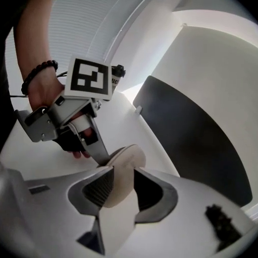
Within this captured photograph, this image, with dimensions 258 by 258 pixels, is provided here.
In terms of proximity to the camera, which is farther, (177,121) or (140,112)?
(140,112)

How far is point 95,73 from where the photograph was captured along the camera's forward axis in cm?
8.5

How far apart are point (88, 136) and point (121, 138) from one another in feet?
0.602

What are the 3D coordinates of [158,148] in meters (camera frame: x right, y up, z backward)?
(0.141, -0.096, -0.352)

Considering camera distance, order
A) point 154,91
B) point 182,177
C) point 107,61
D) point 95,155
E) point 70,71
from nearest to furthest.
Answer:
point 70,71
point 95,155
point 182,177
point 154,91
point 107,61

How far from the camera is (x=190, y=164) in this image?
237mm

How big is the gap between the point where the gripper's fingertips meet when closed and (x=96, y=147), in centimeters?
4.3

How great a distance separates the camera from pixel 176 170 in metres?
0.288

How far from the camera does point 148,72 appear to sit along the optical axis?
612mm

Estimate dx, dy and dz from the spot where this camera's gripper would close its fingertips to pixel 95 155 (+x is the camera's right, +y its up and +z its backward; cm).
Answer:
(-4.1, 0.8, -1.0)

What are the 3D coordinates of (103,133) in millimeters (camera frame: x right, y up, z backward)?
(-87, -15, -255)

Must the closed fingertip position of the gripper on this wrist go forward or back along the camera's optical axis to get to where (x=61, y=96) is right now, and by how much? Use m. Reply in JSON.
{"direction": "back", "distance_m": 0.036}

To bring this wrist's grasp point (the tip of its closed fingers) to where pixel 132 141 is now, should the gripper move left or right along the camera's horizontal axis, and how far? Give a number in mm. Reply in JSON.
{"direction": "right", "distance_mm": 27}

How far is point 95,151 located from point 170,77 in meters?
0.669

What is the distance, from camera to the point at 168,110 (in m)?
0.332

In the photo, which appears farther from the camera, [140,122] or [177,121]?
[140,122]

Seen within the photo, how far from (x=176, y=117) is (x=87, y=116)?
0.334 meters

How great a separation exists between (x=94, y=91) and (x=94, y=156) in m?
0.101

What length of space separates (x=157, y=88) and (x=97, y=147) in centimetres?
41.7

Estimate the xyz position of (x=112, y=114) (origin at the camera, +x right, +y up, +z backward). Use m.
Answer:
(-0.078, 0.069, -0.355)

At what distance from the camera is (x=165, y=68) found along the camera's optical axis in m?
0.495

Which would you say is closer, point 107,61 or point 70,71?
point 70,71

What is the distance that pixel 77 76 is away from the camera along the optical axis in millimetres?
72

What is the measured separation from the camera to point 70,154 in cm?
16.1

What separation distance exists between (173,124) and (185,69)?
1.432ft

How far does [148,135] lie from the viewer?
0.387m

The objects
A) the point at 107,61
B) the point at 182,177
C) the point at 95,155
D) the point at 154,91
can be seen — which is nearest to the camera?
the point at 95,155
